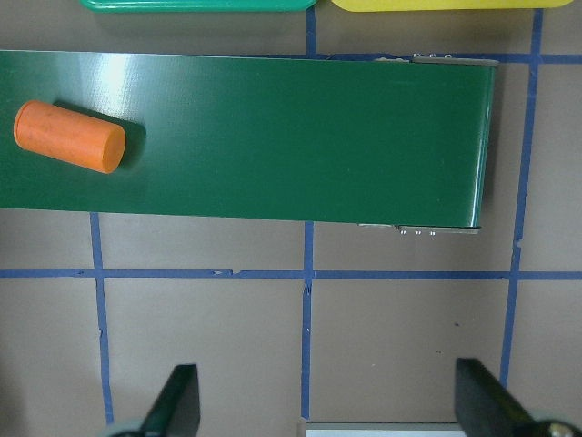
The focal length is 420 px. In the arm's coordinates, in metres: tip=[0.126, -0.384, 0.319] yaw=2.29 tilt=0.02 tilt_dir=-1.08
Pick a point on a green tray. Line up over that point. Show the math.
Green tray: at (235, 137)
Going straight down, the gripper lands at: (310, 238)
Gap right in the image ~ -0.069 m
Gap up in the image ~ 0.110 m
Image right, in the arm's axes = (cos(yaw), sin(yaw)) = (cos(2.29), sin(2.29)) = (-0.659, 0.752)
Image up, in the arm's axes = (-sin(yaw), cos(yaw)) = (-0.752, -0.659)
Move = gap right * image right + gap up * image up = -0.069 * (-0.659, 0.752) + 0.110 * (-0.752, -0.659) = (-0.037, -0.124) m
Goal = tip + move = (0.126, -0.384) + (-0.037, -0.124) = (0.089, -0.508) m
Length of the move = sqrt((-0.037)**2 + (-0.124)**2) = 0.129 m
Lined up to begin with (within 0.02 m)? 0.129 >= 0.02, so no
